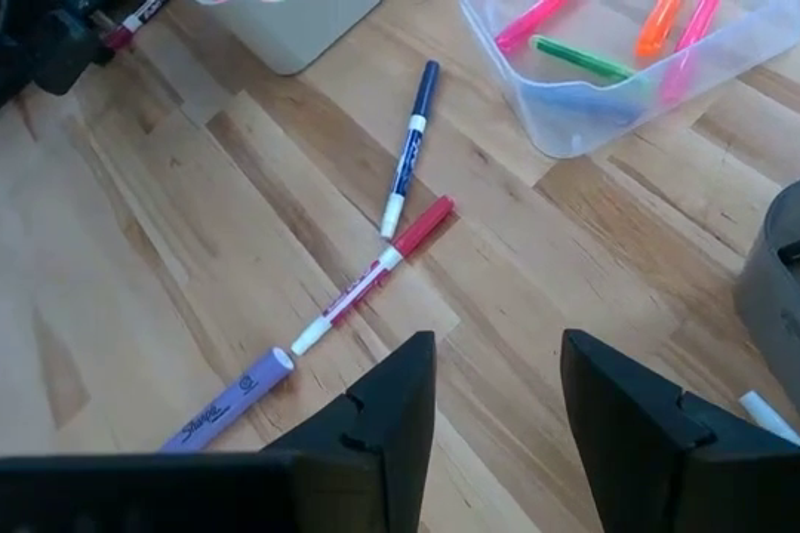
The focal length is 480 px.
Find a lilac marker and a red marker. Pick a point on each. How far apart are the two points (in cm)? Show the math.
Lilac marker: at (273, 367), depth ≈ 28.8 cm
Red marker: at (408, 242), depth ≈ 30.2 cm
Gap in the image plane ≈ 11.0 cm
Depth gap = 30.2 − 28.8 = 1.4 cm
Distance = √(gap in the image plane² + depth gap²) = √(11.0² + 1.4²) = 11.1 cm
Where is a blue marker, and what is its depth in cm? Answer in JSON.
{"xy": [430, 74], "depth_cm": 34.0}
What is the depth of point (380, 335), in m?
0.293
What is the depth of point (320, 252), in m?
0.324
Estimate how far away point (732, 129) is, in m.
0.281
